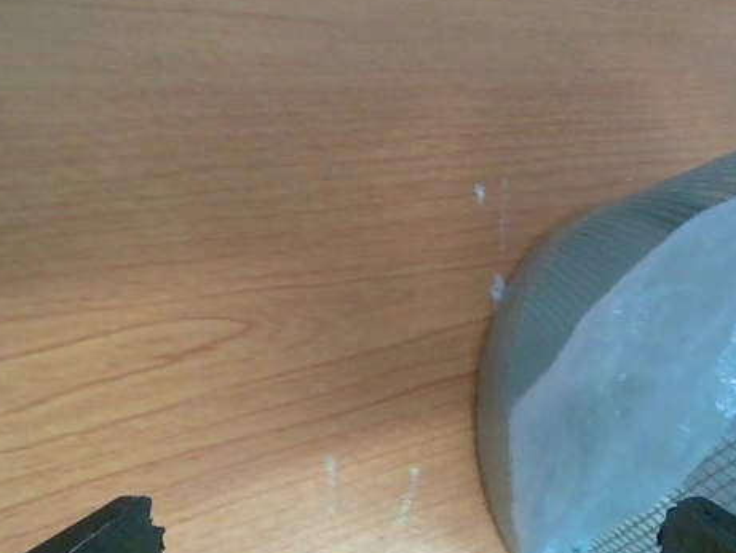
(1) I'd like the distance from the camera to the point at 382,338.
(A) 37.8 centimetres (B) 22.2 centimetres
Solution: B
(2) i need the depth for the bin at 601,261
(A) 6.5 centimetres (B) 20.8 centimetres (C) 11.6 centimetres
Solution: B
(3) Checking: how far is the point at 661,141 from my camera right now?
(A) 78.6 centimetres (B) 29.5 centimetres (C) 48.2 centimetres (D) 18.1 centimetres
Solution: B
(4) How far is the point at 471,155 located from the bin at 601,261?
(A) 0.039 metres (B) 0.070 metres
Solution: B
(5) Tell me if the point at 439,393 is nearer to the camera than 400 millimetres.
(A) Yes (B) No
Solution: A
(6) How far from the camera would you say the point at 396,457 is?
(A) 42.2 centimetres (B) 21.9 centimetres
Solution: B
